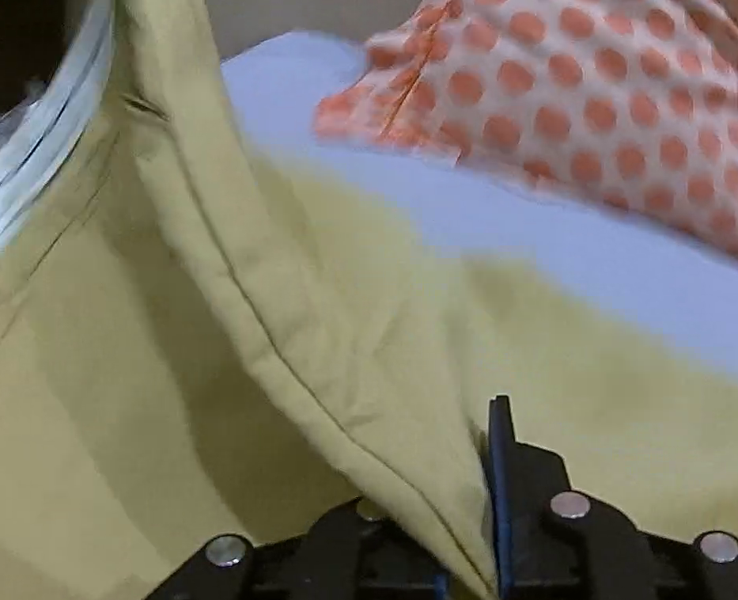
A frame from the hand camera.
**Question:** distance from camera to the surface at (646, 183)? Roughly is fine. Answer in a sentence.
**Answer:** I'd say 0.34 m.

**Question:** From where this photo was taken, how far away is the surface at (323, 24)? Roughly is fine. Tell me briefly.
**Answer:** 0.53 m or so.

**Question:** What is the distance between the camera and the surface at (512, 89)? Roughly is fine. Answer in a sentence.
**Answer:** It's 0.33 m away.

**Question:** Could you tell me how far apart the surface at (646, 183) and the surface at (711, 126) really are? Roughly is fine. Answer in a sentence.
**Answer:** I get 0.09 m.

